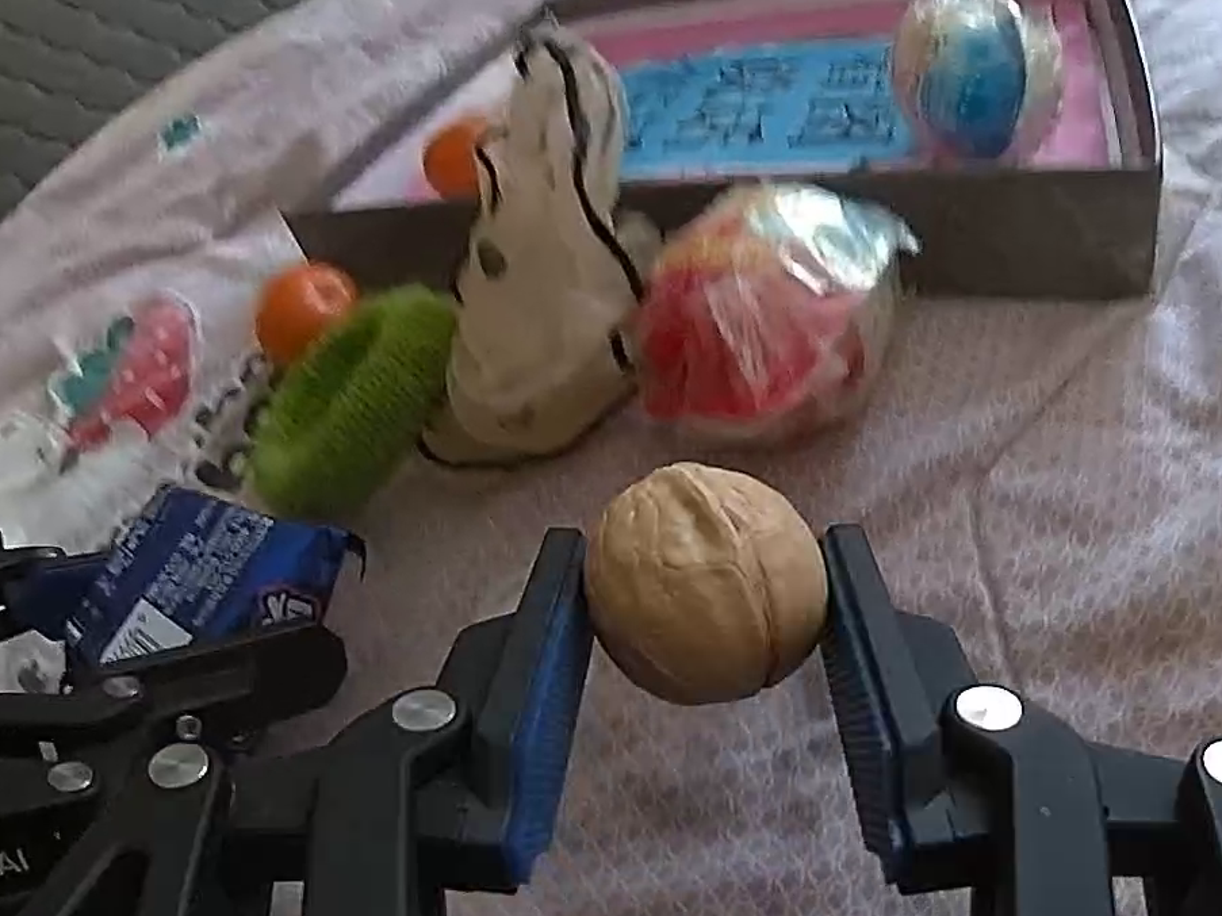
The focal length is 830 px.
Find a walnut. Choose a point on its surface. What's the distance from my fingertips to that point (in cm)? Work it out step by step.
Where the fingertips would meet: pixel (715, 567), depth ~ 12.9 cm
Walnut: pixel (705, 583), depth ~ 9.9 cm
Forward = object depth - fingertip depth = 9.9 - 12.9 = -3.0 cm
Right of the fingertips ~ -0.2 cm
Down from the fingertips ~ -0.6 cm
Distance = sqrt(forward**2 + right**2 + down**2) = sqrt((-3.0)**2 + (-0.2)**2 + (-0.6)**2) = 3.1 cm
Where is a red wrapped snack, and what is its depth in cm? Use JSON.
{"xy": [766, 319], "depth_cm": 15.2}
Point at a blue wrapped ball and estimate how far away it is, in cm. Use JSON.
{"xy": [969, 76], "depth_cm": 21.1}
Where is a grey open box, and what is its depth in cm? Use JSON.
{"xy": [1030, 238], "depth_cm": 19.6}
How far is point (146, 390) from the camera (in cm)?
26.6
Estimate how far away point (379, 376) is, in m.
0.188
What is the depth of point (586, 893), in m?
0.118
